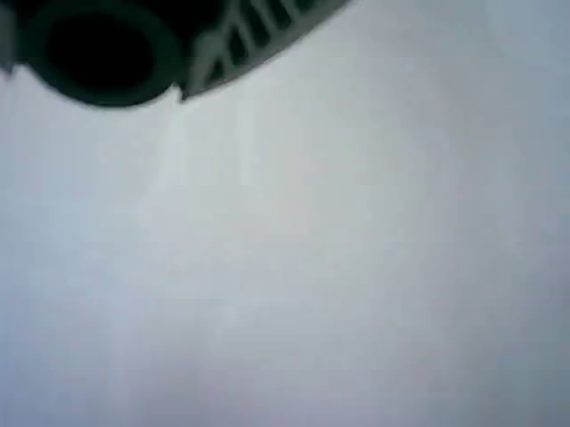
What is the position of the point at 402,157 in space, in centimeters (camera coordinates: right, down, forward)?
(6.0, -2.5, 19.8)

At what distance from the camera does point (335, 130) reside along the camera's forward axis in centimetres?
19.4

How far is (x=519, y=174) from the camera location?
0.650 ft

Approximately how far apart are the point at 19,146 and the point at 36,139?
1.1 cm

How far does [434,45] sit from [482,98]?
3.3 cm

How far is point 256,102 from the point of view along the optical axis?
0.19 metres

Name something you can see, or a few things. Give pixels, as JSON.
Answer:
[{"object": "black sleeve", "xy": [54, 76]}]

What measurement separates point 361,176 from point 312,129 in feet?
0.11

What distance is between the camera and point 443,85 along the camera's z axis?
18.3 centimetres

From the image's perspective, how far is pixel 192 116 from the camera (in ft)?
0.64

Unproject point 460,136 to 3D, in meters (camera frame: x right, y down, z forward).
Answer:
(0.086, -0.033, 0.192)

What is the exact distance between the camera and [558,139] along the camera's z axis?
0.19 meters

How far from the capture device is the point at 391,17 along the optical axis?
172 millimetres

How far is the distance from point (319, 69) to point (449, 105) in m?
0.06

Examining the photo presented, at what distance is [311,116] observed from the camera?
0.19 m
